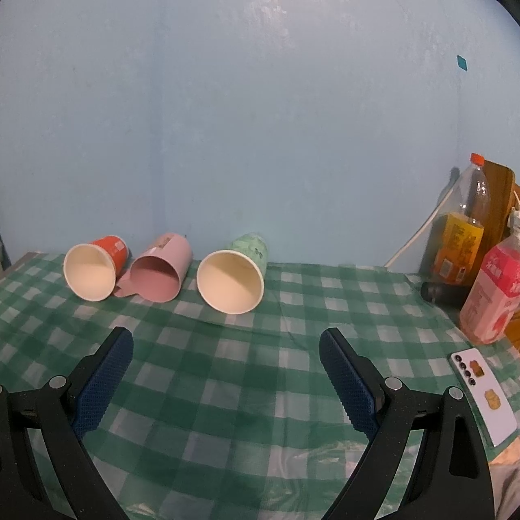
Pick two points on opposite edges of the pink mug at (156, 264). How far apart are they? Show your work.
True span ~ 10.1 cm
Endpoints: (144, 297), (169, 233)
Span in pixels = sqrt((169 - 144)**2 + (297 - 233)**2) = 69 px
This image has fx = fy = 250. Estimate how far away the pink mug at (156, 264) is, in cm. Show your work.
Distance from the camera = focal length * true span / span in pixels = 250 * 10.1 / 69 = 36.6 cm
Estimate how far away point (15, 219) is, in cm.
44.5
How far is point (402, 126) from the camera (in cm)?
29.2
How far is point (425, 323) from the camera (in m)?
0.28
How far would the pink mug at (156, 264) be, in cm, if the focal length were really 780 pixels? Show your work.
Distance from the camera = focal length * true span / span in pixels = 780 * 10.1 / 69 = 114.2 cm
